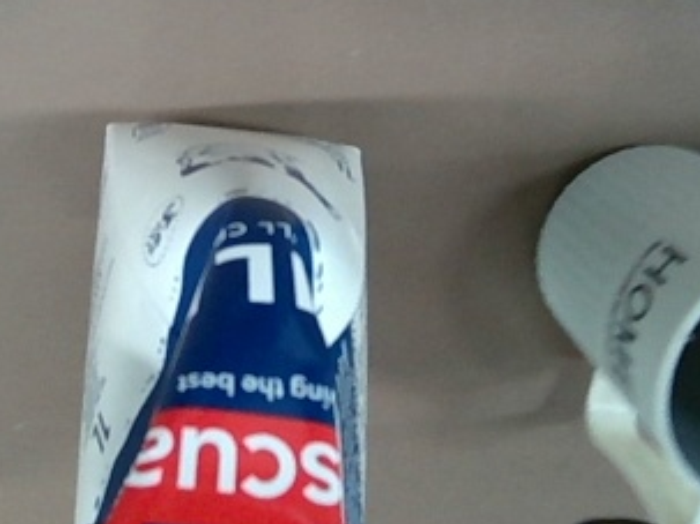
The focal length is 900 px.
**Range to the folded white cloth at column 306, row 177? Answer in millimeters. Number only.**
not in the image

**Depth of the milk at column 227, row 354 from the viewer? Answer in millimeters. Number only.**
130

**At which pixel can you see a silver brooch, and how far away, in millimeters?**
not in frame

